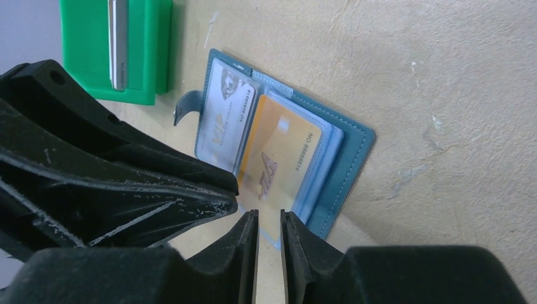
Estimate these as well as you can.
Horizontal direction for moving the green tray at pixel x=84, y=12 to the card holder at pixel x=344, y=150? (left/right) Right.
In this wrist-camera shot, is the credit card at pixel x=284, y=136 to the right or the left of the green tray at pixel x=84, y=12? Right.
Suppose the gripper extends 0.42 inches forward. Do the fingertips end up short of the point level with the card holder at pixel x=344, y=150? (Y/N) Y.
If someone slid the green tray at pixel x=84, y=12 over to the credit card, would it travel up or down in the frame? Down.
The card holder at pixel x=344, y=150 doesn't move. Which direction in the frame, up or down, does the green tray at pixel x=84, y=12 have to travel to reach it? Down.
